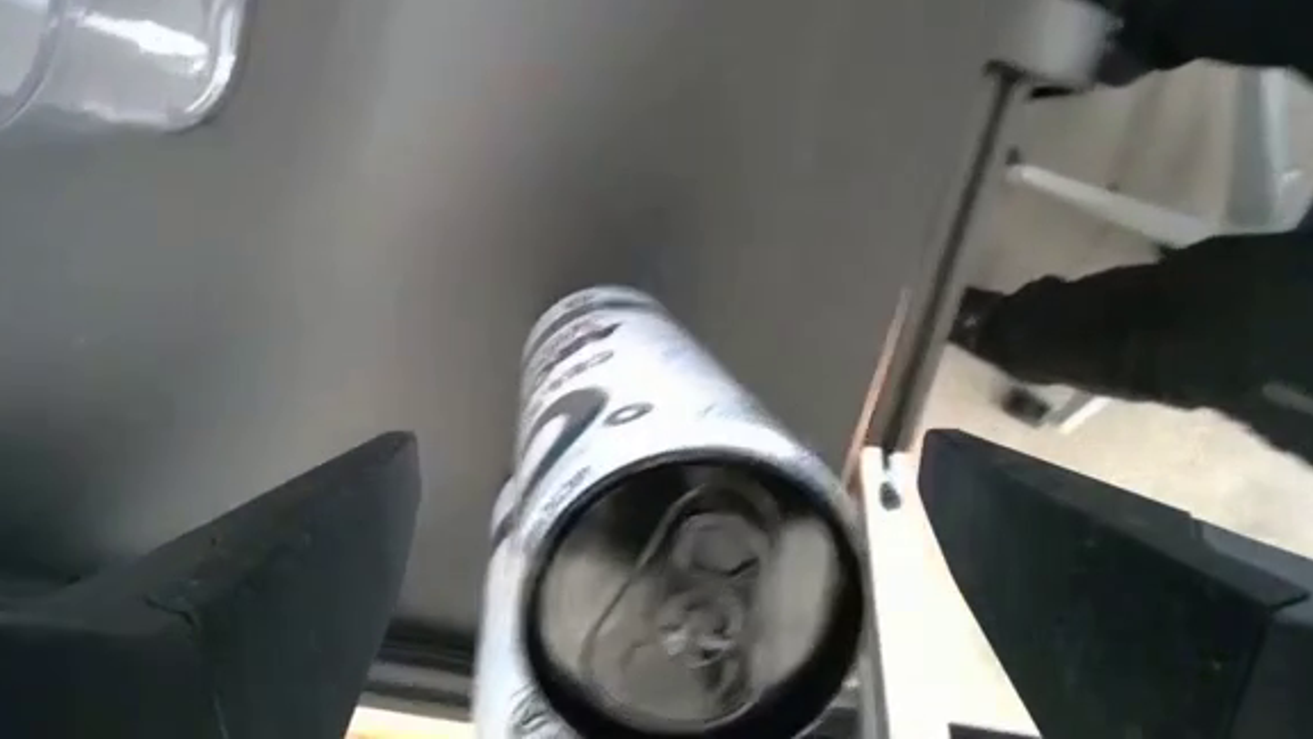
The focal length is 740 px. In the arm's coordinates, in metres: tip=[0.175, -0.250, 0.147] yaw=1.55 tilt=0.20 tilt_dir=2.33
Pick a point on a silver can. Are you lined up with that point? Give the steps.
Silver can: at (678, 546)
Going straight down, the gripper lands at: (669, 465)
Gap right in the image ≈ 0.000 m
Gap up in the image ≈ -0.010 m
Image right, in the arm's axes = (cos(yaw), sin(yaw)) = (cos(1.55), sin(1.55)) = (0.021, 1.000)
Image up, in the arm's axes = (-sin(yaw), cos(yaw)) = (-1.000, 0.021)
Move = gap right × image right + gap up × image up = 0.000 × (0.021, 1.000) + (-0.010) × (-1.000, 0.021) = (0.010, 0.000) m
Goal = tip + move = (0.175, -0.250) + (0.010, 0.000) = (0.185, -0.250) m
Distance to move = √(0.010² + 0.000²) = 0.010 m
Lined up (within 0.02 m)? 0.010 < 0.02, so yes
